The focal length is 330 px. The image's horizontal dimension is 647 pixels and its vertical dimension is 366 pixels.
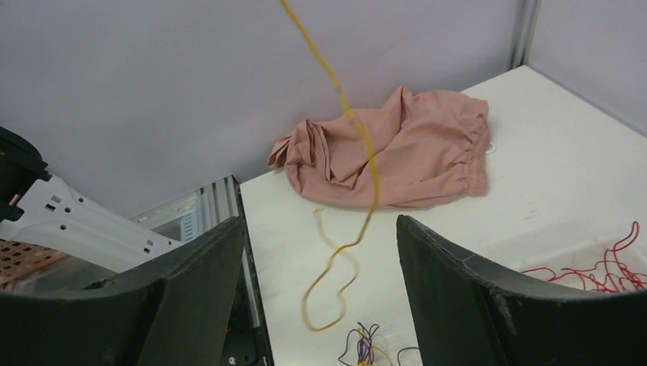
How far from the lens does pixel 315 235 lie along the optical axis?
1.961 ft

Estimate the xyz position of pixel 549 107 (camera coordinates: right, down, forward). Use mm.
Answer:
(452, -153, 647)

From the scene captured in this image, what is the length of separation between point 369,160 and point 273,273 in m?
0.272

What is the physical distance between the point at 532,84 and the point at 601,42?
0.131m

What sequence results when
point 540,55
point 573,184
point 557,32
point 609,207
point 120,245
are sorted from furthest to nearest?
point 540,55
point 557,32
point 573,184
point 609,207
point 120,245

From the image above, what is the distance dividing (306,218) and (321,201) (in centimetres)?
4.3

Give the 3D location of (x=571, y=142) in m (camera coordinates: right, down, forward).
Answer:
(0.445, -0.073, 0.582)

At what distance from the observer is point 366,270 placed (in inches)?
20.86

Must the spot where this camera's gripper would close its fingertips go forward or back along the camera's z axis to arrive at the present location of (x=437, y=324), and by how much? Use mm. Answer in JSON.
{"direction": "back", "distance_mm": 51}

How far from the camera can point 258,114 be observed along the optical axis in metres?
0.677

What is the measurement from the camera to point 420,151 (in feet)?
1.919

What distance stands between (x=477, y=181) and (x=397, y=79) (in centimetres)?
29.7

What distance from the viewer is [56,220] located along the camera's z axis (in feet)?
1.069

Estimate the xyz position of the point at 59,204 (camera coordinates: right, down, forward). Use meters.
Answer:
(-0.267, 0.021, 0.332)

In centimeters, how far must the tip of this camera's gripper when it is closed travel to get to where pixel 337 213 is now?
46.9

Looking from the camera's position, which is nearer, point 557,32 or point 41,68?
point 41,68

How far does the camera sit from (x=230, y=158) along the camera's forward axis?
73.1cm

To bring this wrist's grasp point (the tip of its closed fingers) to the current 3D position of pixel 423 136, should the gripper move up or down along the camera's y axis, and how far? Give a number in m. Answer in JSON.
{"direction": "up", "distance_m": 0.102}

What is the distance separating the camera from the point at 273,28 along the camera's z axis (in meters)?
0.570

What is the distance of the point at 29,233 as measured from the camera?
1.022 feet

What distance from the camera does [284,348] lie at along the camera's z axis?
1.593 feet

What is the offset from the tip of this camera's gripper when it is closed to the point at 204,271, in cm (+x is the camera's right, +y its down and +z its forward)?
(-3.4, 1.0, -4.9)

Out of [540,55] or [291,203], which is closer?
[291,203]

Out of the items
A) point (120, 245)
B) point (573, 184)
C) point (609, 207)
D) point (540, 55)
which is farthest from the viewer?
point (540, 55)

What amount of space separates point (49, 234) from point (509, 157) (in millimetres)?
677

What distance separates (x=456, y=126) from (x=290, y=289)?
0.402 metres

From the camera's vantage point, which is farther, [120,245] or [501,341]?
[120,245]
